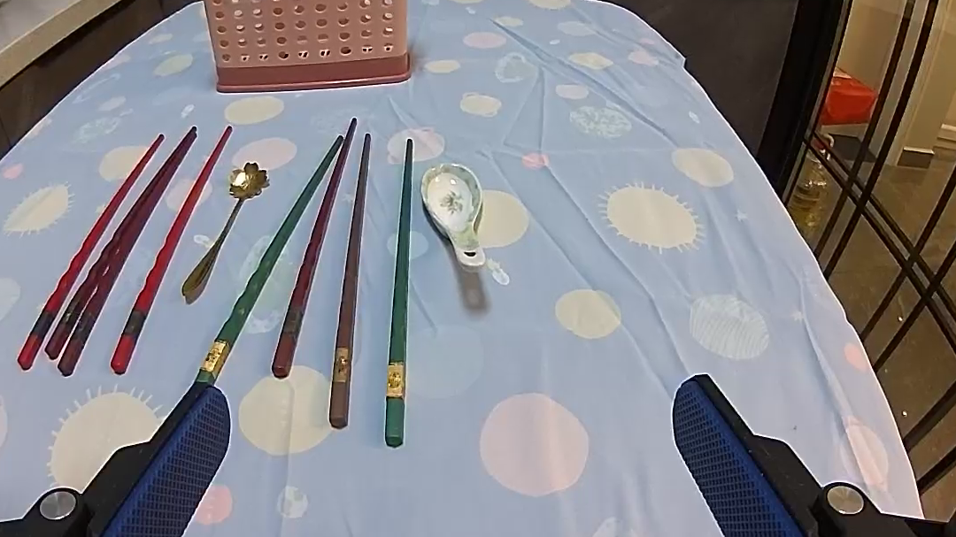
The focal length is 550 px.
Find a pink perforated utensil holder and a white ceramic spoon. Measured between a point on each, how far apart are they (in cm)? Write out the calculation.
Pink perforated utensil holder: at (308, 8), depth ~ 43.1 cm
White ceramic spoon: at (456, 211), depth ~ 33.6 cm
Difference across the image ~ 21.9 cm
Depth difference = 43.1 - 33.6 = 9.5 cm
Total distance = sqrt(difference across the image**2 + depth difference**2) = sqrt(21.9**2 + 9.5**2) = 23.9 cm
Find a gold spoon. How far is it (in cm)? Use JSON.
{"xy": [219, 228], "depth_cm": 32.3}
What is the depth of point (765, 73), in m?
1.045
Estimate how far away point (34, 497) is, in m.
0.175
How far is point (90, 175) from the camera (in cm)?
37.0
